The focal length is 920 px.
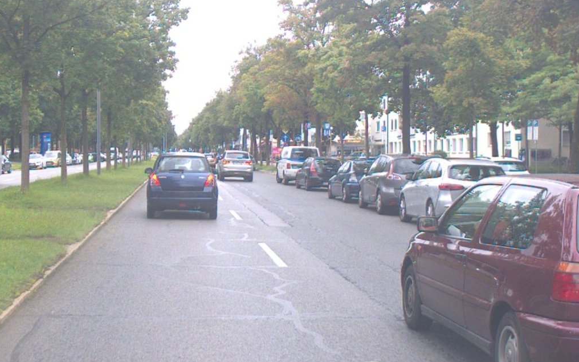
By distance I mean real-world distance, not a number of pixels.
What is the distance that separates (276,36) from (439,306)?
46161 millimetres

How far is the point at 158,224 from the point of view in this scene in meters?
19.5

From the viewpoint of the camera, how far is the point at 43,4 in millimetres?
22412

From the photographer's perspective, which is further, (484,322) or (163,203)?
(163,203)

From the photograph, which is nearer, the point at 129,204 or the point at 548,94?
the point at 129,204

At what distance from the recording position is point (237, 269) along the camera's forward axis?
12286 millimetres

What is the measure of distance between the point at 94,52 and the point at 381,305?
931 inches

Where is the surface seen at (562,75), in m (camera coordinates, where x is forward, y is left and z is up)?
(60.73, -17.39, 6.45)

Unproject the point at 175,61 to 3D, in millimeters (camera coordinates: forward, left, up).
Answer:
(40394, 5067, 5051)

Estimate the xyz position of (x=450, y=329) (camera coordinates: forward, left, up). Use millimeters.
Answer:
(7508, -1268, -1117)

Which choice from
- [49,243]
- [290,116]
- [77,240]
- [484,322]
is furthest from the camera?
[290,116]

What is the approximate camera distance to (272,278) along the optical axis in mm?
11385

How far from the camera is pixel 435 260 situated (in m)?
7.69

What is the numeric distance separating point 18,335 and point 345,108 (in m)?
40.8

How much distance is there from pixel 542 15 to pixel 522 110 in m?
40.3

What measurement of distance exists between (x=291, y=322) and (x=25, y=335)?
243 cm

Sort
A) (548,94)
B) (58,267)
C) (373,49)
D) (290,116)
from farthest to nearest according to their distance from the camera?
(290,116) → (548,94) → (373,49) → (58,267)

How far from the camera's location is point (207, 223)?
66.5 ft

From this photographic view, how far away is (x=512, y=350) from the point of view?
6.17 m

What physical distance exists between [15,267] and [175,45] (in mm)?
29865

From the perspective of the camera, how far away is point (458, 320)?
7.35 metres

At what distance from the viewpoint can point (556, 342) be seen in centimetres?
541

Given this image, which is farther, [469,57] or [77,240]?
[469,57]
